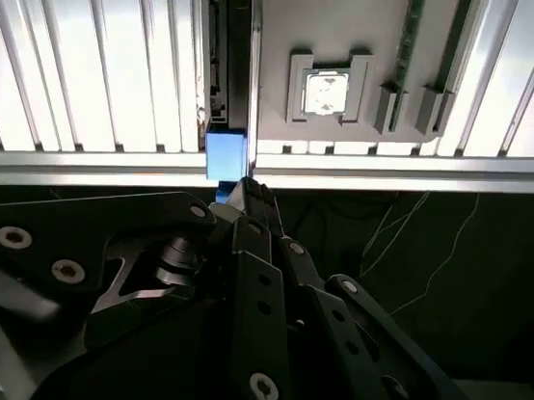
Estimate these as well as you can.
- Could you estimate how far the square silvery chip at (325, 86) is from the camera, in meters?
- 0.306 meters
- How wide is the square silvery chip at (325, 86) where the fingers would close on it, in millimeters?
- 34 millimeters
